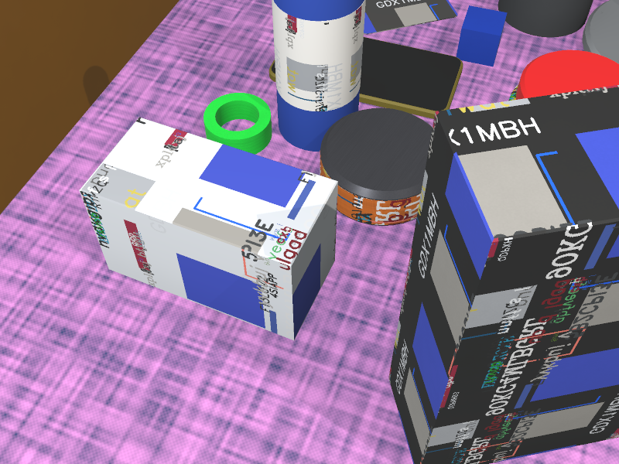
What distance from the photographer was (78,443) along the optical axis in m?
0.42

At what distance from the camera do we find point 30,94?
781 mm

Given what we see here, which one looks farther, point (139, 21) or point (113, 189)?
point (139, 21)

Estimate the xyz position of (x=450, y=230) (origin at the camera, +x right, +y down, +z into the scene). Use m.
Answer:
(0.052, 0.000, 0.275)

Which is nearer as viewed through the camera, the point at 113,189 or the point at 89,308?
the point at 113,189

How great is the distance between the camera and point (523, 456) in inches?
16.14

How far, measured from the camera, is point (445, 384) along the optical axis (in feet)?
1.04

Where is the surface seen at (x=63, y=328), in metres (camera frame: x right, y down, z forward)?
(-0.151, 0.059, 0.461)

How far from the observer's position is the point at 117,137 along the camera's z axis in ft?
1.84

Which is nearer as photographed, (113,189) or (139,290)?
(113,189)

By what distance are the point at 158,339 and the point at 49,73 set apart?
1.496ft

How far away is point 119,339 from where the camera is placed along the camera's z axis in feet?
1.50

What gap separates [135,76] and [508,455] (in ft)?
1.31

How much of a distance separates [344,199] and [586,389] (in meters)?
0.20

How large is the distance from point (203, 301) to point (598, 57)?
27.5cm

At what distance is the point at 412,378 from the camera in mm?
376

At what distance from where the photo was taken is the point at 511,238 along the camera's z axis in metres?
0.24
